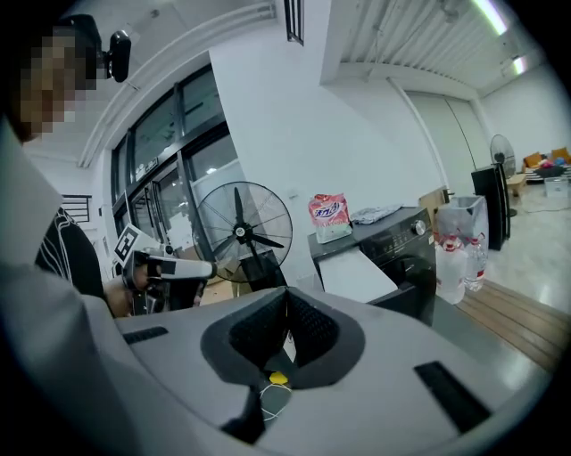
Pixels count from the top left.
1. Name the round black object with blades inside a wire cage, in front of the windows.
It is a large electric fan.
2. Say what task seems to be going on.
Possibly a laundry task using hand-held grippers.
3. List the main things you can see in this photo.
There is a black fan, a front-loading washing machine, a red and white bag, clear plastic bottles, large windows and a person holding a gripper device.
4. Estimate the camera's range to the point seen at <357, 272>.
About 0.38 m.
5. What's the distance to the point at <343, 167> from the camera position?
About 1.22 m.
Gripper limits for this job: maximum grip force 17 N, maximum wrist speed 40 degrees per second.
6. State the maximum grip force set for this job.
17 N
